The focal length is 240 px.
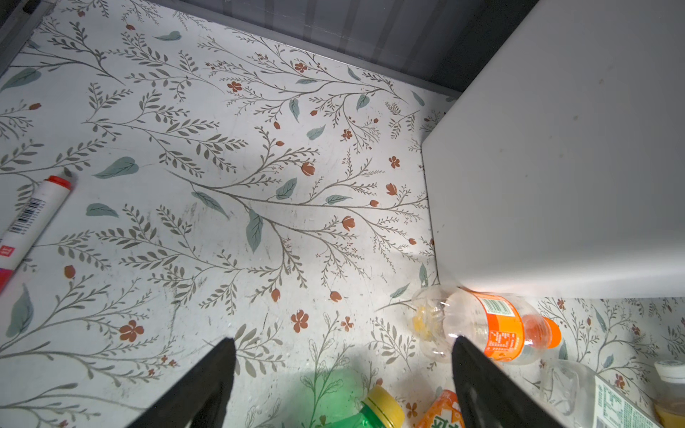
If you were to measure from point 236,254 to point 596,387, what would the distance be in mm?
375

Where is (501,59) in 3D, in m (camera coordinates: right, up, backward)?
(0.143, 0.131, -0.217)

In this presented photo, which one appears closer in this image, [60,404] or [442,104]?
[60,404]

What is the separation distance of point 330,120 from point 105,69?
0.24m

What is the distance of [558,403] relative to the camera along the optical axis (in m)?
0.25

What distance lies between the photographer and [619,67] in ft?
0.45

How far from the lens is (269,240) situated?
0.24m

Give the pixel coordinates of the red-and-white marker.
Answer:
(29, 222)

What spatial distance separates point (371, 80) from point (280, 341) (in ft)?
1.11

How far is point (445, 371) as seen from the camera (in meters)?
0.24

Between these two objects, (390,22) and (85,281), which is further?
(390,22)

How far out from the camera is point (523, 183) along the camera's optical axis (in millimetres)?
187

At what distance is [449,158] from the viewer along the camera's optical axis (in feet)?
0.91

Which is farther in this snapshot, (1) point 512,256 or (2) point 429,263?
(2) point 429,263

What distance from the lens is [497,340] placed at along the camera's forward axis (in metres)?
0.21

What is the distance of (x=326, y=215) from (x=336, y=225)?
1.5 cm

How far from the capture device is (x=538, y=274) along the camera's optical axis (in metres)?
0.17

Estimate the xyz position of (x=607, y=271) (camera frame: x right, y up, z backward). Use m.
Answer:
(0.154, -0.031, -0.140)
